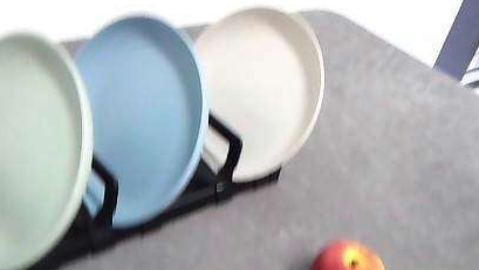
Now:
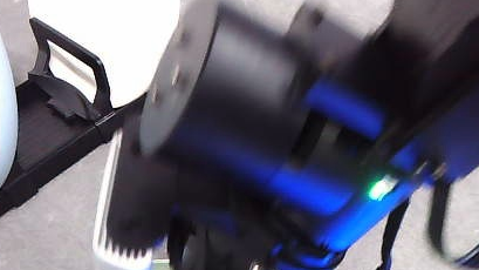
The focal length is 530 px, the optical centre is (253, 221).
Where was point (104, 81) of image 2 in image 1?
[236, 155]
